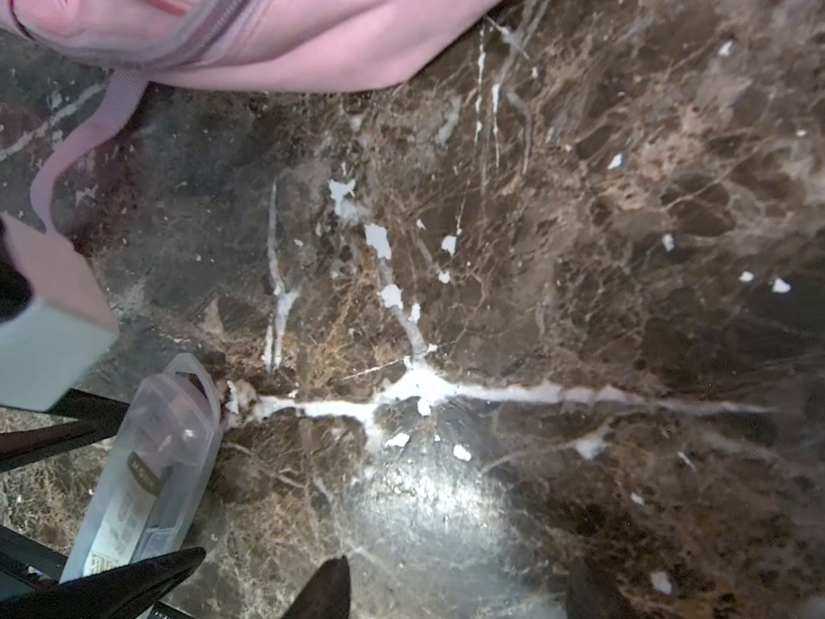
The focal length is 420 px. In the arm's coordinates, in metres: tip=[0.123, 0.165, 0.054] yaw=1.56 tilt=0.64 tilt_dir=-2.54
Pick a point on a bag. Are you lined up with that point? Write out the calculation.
Bag: pixel (198, 19)
Where the gripper would land if lowered straight down: (506, 512)
Gap right in the picture: about -0.075 m
Gap up in the picture: about 0.137 m
Picture right, in the arm's axes = (cos(yaw), sin(yaw)) = (cos(1.56), sin(1.56)) = (0.011, 1.000)
Picture up, in the arm's axes = (-sin(yaw), cos(yaw)) = (-1.000, 0.011)
Move = gap right * picture right + gap up * picture up = -0.075 * (0.011, 1.000) + 0.137 * (-1.000, 0.011) = (-0.138, -0.073) m
Goal = tip + move = (0.123, 0.165) + (-0.138, -0.073) = (-0.015, 0.092) m
Distance to move = sqrt((-0.138)^2 + (-0.073)^2) = 0.156 m
Lined up (within 0.02 m)? 0.156 >= 0.02, so no
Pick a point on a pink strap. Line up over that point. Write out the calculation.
Pink strap: pixel (102, 126)
Where the gripper would land if lowered straight down: (506, 512)
Gap right in the picture: about -0.196 m
Gap up in the picture: about 0.151 m
Picture right, in the arm's axes = (cos(yaw), sin(yaw)) = (cos(1.56), sin(1.56)) = (0.011, 1.000)
Picture up, in the arm's axes = (-sin(yaw), cos(yaw)) = (-1.000, 0.011)
Move = gap right * picture right + gap up * picture up = -0.196 * (0.011, 1.000) + 0.151 * (-1.000, 0.011) = (-0.153, -0.194) m
Goal = tip + move = (0.123, 0.165) + (-0.153, -0.194) = (-0.030, -0.029) m
Distance to move = sqrt((-0.153)^2 + (-0.194)^2) = 0.247 m
Lined up to begin with (within 0.02 m)? 0.247 >= 0.02, so no
